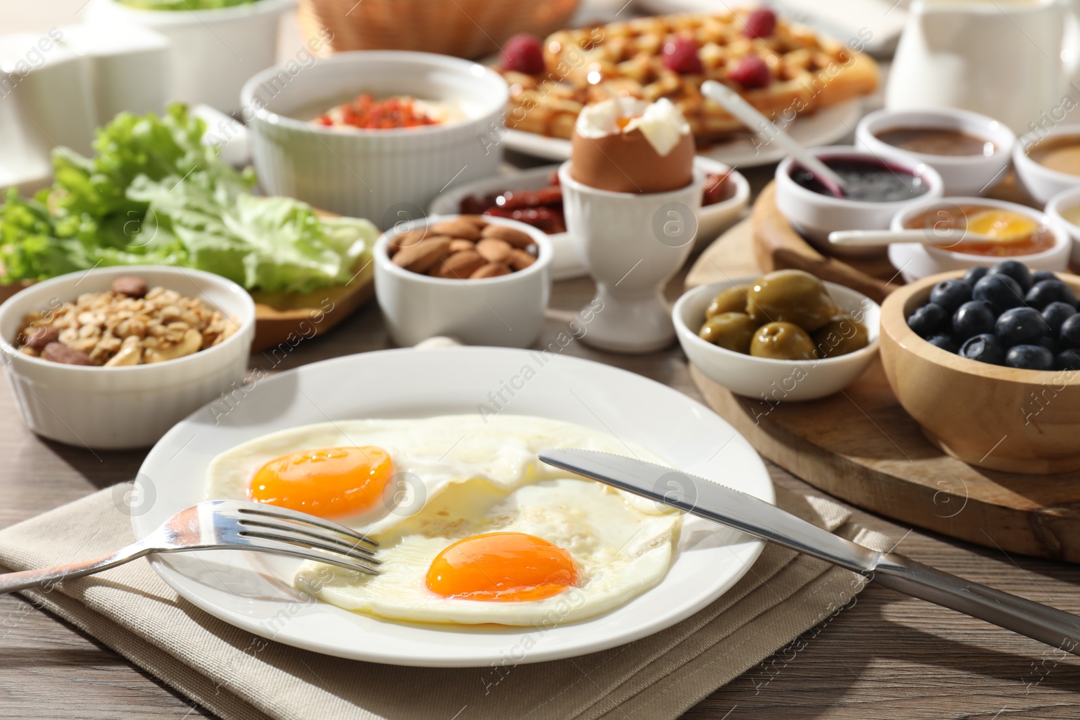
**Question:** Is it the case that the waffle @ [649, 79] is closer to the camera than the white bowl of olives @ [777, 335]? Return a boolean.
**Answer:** False

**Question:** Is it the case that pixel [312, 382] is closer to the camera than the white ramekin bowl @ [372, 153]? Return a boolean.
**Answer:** True

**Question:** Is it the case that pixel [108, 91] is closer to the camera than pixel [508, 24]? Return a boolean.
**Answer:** True

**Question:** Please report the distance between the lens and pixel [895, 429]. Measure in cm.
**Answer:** Approx. 63.1 centimetres

